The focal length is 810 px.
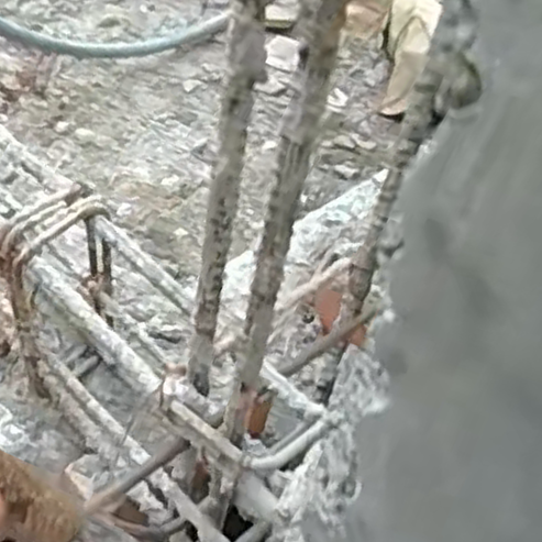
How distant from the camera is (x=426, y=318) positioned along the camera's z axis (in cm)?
16.1

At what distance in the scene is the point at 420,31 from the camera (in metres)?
1.031

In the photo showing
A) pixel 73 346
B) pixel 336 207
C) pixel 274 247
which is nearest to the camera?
pixel 274 247

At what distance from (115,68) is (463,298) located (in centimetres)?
96.7

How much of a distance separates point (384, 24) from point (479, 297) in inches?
41.61

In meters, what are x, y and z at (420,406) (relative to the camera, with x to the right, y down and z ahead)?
(0.031, 0.029, 0.173)

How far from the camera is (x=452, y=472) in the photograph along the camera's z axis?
0.568 ft

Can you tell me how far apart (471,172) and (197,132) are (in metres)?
0.875

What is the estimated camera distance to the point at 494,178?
137 mm

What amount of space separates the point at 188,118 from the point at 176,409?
0.707 metres

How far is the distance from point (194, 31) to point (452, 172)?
105.7 centimetres

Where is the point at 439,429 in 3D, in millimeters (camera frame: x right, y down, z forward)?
(35, 33, 171)

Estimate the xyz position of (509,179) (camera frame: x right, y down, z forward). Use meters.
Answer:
(0.038, -0.014, 0.135)

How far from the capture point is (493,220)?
140 mm

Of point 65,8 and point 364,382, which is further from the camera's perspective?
point 65,8

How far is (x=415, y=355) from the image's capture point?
167 millimetres

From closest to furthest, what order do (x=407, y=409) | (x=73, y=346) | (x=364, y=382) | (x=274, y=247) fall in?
1. (x=407, y=409)
2. (x=364, y=382)
3. (x=274, y=247)
4. (x=73, y=346)

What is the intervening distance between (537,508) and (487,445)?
15 mm

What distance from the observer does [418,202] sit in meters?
0.151

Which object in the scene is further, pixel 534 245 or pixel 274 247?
pixel 274 247

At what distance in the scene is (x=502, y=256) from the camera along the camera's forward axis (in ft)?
0.461

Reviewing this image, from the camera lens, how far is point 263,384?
38.7 centimetres

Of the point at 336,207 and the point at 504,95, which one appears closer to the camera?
the point at 504,95
